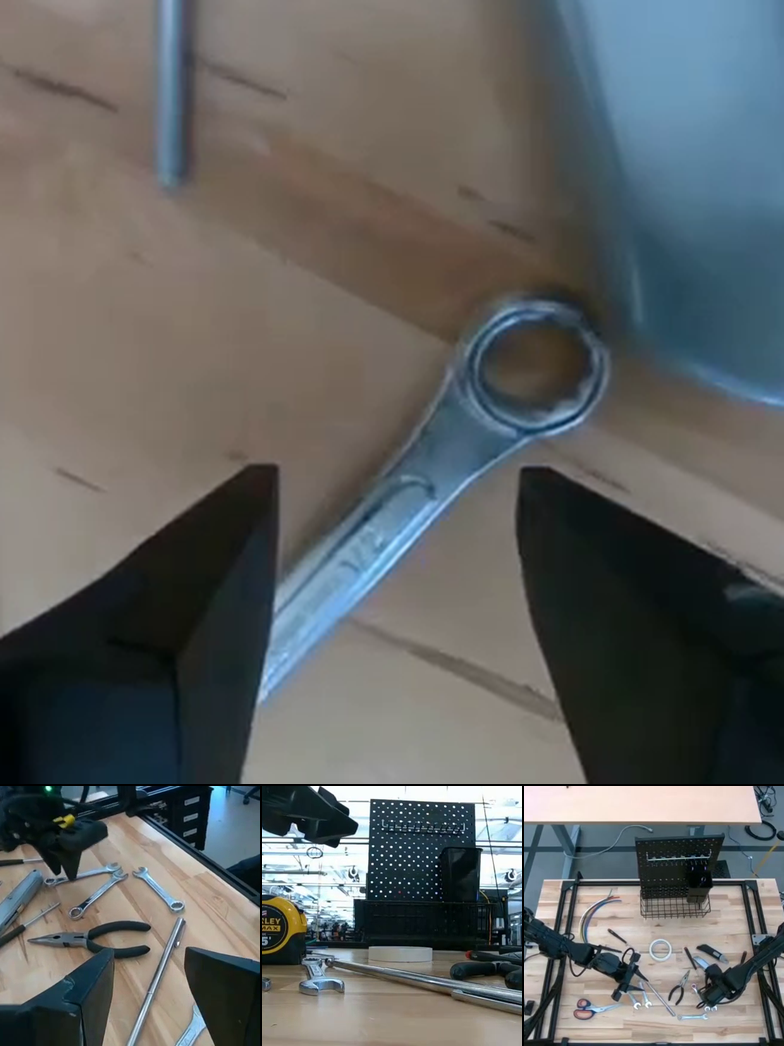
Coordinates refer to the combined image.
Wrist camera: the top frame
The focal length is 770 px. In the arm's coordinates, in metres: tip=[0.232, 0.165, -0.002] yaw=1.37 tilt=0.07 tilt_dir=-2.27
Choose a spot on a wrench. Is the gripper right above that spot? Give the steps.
Wrench: at (385, 510)
Going straight down, the gripper lands at: (405, 466)
Gap right in the picture ~ -0.003 m
Gap up in the picture ~ -0.007 m
Picture right, in the arm's axes = (cos(yaw), sin(yaw)) = (cos(1.37), sin(1.37)) = (0.199, 0.980)
Picture up, in the arm's axes = (-sin(yaw), cos(yaw)) = (-0.980, 0.199)
Move = gap right * picture right + gap up * picture up = -0.003 * (0.199, 0.980) + (-0.007) * (-0.980, 0.199) = (0.006, -0.004) m
New position = tip + move = (0.232, 0.165) + (0.006, -0.004) = (0.238, 0.161) m
Length of the move = sqrt(0.006**2 + (-0.004)**2) = 0.007 m
Lined up (within 0.02 m)? 0.007 < 0.02, so yes
